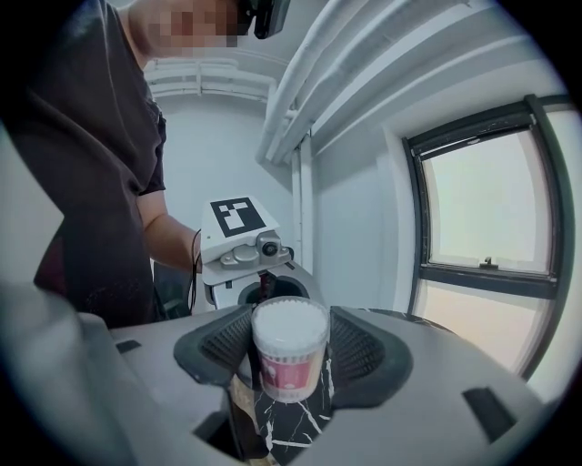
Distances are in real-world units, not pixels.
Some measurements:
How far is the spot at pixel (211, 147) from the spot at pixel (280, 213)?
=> about 1044 mm
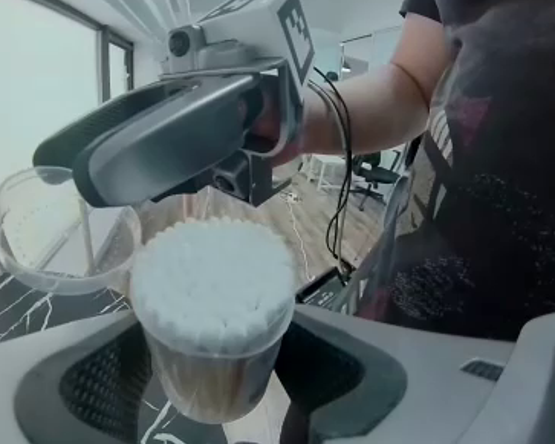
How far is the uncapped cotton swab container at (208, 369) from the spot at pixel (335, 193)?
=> about 3359 mm
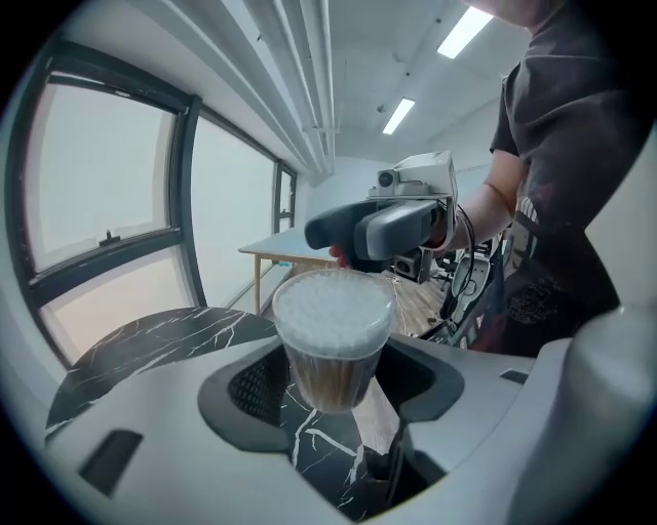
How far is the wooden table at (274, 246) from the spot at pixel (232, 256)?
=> about 589 mm
